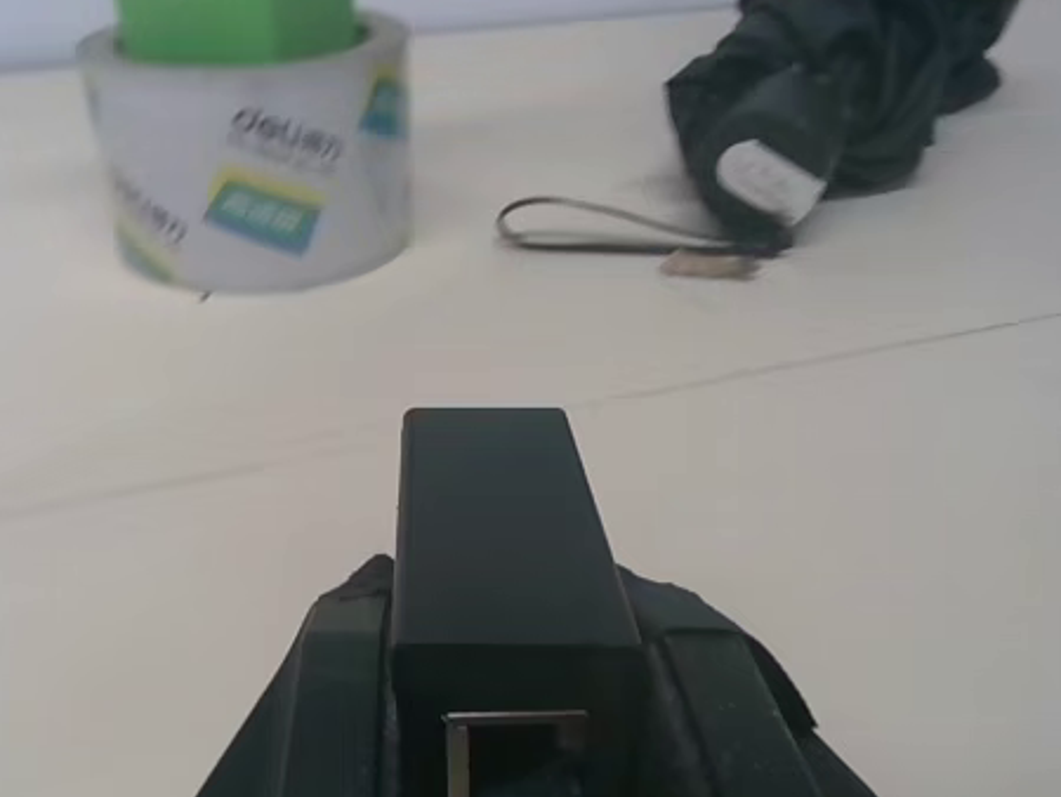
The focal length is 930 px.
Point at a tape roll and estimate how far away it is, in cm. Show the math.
Location: (260, 180)
Edges: (109, 166), (406, 147)
Size in pixels = sqrt((406 - 109)^2 + (166 - 147)^2) = 298 px
Actual size ≈ 8.3 cm
Distance = focal length * actual size / size in pixels = 930 * 8.3 / 298 = 25.9 cm
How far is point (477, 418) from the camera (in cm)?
10.2
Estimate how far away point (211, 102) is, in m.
0.232
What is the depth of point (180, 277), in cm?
26.7
